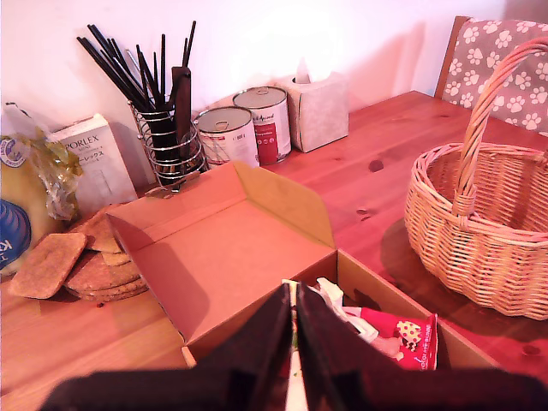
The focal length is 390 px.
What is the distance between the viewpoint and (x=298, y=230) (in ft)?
1.61

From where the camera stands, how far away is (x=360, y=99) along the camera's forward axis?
2.992 ft

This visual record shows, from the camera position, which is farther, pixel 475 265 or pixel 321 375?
pixel 475 265

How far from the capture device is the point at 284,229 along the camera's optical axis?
19.70 inches

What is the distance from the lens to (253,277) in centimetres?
43.1

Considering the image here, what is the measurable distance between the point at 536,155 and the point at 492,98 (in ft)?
0.56

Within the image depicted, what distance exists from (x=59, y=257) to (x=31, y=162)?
132 mm

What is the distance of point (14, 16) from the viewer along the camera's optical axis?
0.53 metres

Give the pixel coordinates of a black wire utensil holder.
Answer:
(167, 141)

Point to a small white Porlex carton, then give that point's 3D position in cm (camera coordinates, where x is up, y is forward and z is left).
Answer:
(91, 158), at (8.0, 60.1, 29.2)

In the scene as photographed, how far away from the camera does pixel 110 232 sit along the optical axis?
0.55 metres

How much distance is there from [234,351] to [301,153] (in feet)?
2.32

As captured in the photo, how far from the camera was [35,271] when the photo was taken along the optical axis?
1.737 feet

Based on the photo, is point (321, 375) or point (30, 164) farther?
point (30, 164)

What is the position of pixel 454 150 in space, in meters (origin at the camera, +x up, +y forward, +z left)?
(0.076, 0.494, -0.221)

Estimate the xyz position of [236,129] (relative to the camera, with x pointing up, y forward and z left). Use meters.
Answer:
(0.130, 0.625, 0.070)

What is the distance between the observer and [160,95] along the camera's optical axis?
0.61m

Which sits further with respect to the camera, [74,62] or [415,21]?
[415,21]
